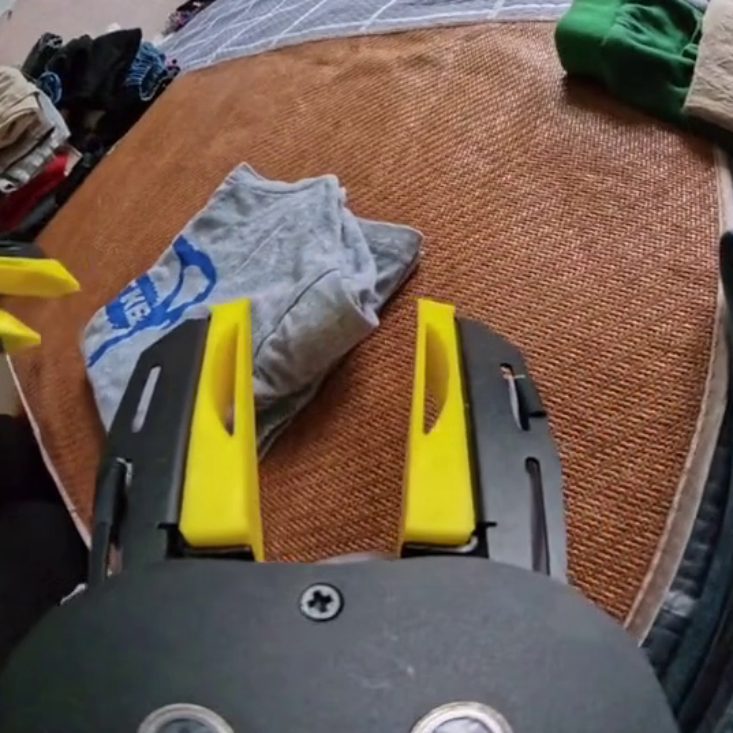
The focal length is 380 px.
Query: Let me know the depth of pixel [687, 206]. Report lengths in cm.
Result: ~19.0 centimeters
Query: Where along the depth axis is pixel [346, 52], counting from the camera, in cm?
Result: ~42.9 centimeters
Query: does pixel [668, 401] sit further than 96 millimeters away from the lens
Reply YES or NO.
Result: YES
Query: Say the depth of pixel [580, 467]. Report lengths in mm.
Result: ~182 millimeters
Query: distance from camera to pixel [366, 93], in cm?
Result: ~36.9 centimeters
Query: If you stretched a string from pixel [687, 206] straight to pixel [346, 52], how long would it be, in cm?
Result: ~48.5 centimeters
